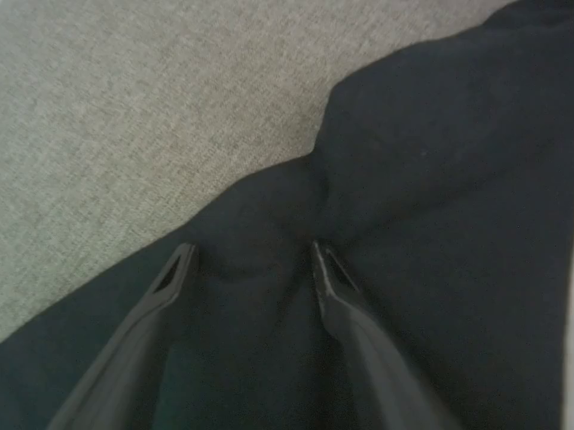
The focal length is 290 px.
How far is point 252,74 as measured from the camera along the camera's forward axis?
0.400ft

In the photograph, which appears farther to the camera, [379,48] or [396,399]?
[379,48]

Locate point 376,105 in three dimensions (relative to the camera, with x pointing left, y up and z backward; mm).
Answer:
(-31, 38, -104)

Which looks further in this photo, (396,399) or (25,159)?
(25,159)

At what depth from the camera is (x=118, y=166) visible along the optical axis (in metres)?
0.111

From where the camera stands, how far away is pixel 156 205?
0.109 meters

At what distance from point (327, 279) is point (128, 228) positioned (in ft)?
0.250

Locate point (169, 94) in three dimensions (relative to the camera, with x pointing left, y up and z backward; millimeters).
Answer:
(49, 51, -119)

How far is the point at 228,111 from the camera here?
0.118 metres

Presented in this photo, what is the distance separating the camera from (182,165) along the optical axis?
11.2 cm

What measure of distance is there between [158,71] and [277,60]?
52mm

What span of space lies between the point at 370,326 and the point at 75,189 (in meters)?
0.115

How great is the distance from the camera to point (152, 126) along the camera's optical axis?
4.55 inches

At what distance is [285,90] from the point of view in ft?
0.395

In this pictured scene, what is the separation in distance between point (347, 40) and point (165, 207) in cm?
10.5

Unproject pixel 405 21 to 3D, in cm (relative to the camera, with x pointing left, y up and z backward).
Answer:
(-5.3, 8.7, -13.1)

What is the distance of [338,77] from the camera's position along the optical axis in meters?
0.123

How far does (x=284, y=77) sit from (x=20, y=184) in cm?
11.7

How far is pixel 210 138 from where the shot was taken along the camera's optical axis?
0.115 metres

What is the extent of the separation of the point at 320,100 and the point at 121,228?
0.306 ft
